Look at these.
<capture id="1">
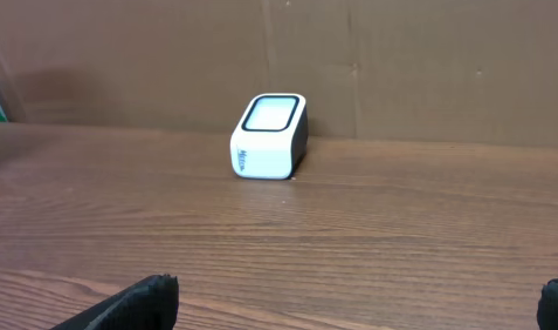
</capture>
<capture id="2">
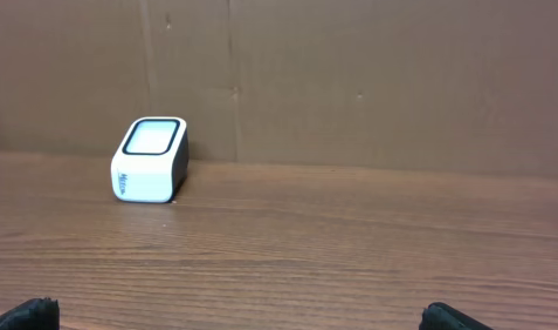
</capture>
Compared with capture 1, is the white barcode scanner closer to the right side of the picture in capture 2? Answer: no
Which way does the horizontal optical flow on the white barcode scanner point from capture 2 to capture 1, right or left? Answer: right
